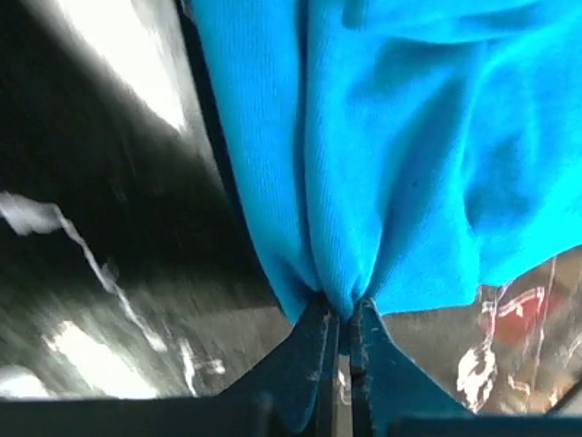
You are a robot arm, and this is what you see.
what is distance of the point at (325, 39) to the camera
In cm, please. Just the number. 10.5
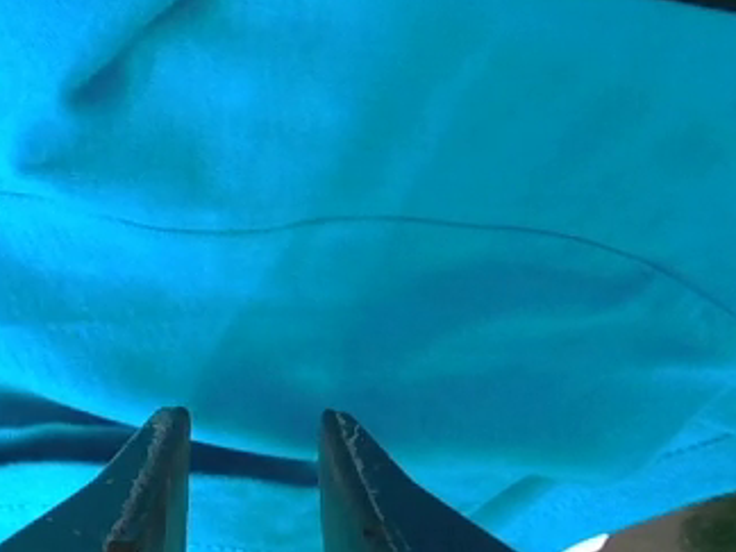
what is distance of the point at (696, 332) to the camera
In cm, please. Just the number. 16.6
